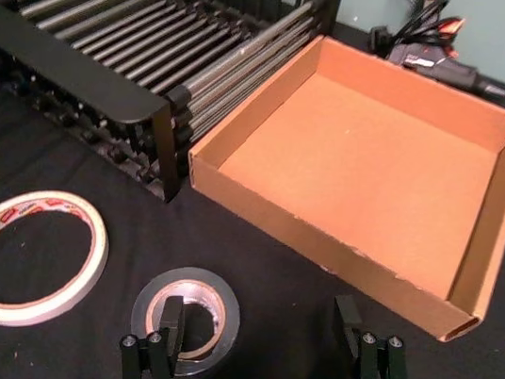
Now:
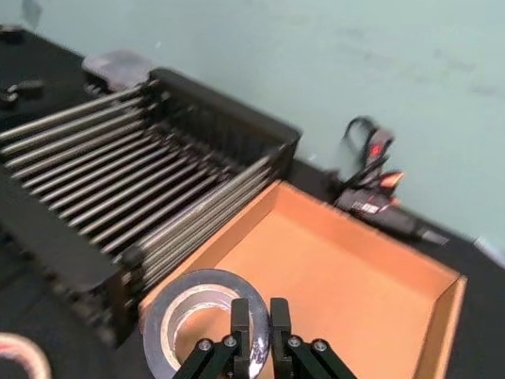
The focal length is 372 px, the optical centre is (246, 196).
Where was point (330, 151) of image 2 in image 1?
[377, 7]
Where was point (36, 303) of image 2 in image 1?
[82, 166]
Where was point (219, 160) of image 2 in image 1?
[253, 23]
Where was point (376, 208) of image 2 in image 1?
[431, 63]
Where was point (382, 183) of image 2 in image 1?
[441, 30]
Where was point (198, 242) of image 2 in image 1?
[241, 97]
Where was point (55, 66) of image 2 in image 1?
out of view
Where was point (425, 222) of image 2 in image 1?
[484, 77]
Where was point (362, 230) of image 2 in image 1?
[420, 78]
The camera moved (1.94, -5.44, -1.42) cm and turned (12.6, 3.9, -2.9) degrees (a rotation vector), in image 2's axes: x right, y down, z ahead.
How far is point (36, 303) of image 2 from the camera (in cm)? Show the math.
Same point in image 1: (82, 166)
Lens distortion: small
Corrected for the turn = (82, 166) rotated by (-12.6, -3.9, 2.9) degrees = (50, 239)
Disparity in y = 239 - 303 = -64 px
Pixels from centre = 239 - 196 = 43 px
Depth = (focal length × move down - pixels from centre × move ahead) / disparity = (372 × (-5.44) - 43 × (-1.42)) / (-64) = (-2023.68 - (-61.06)) / (-64) = -1962.62 / (-64) = 30.7 cm
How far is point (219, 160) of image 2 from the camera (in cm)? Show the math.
Same point in image 1: (253, 23)
Lens distortion: small
Corrected for the turn = (253, 23) rotated by (-12.6, -3.9, 2.9) degrees = (234, 114)
Disparity in y = 114 - 160 = -46 px
Pixels from centre = 114 - 196 = -82 px
Depth = (focal length × move down - pixels from centre × move ahead) / disparity = (372 × (-5.44) - (-82) × (-1.42)) / (-46) = (-2023.68 - 116.44) / (-46) = -2140.12 / (-46) = 46.5 cm
